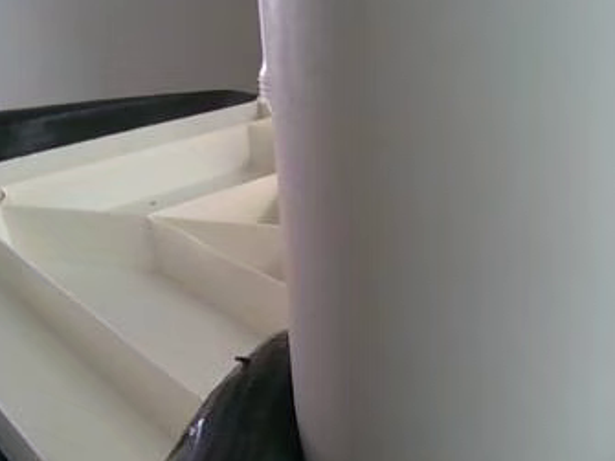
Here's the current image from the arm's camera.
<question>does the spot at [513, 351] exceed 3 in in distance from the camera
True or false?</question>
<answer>False.</answer>
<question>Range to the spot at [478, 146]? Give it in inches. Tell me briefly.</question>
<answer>About 2.1 in from the camera.</answer>
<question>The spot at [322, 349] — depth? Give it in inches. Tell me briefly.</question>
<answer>Looks like 2.5 in.</answer>
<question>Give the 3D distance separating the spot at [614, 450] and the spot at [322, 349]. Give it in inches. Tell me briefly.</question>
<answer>Roughly 1.0 in in a straight line.</answer>
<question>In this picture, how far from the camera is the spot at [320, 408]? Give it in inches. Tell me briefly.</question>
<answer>I'd say 2.6 in.</answer>
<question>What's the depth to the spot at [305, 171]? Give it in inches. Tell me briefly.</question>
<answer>About 2.4 in.</answer>
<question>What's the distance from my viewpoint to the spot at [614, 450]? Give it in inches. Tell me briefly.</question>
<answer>I'd estimate 2.3 in.</answer>
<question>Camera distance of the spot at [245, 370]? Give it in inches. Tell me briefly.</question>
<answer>Maybe 3.1 in.</answer>
